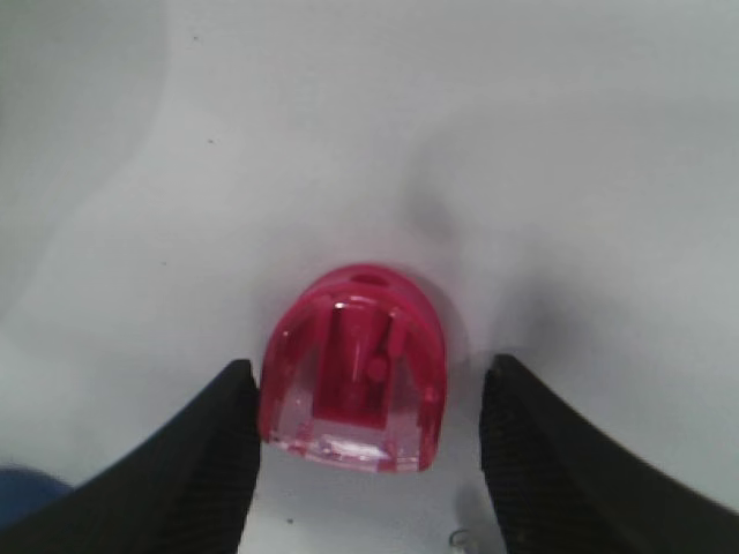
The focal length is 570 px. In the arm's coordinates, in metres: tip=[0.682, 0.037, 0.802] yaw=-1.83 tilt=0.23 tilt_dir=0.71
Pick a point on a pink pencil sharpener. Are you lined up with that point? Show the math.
Pink pencil sharpener: pixel (350, 367)
Spot straight below the gripper: (366, 373)
Gap right in the picture ≈ -0.002 m
Gap up in the picture ≈ 0.006 m
Picture right, in the arm's axes = (cos(yaw), sin(yaw)) = (cos(-1.83), sin(-1.83)) = (-0.256, -0.967)
Picture up, in the arm's axes = (-sin(yaw), cos(yaw)) = (0.967, -0.256)
Move = gap right · picture right + gap up · picture up = -0.002 · (-0.256, -0.967) + 0.006 · (0.967, -0.256) = (0.006, 0.000) m
New position = tip + move = (0.682, 0.037) + (0.006, 0.000) = (0.688, 0.037) m
Distance to move = √(0.006² + 0.000²) = 0.006 m
Lined up (within 0.02 m)? 0.006 < 0.02, so yes
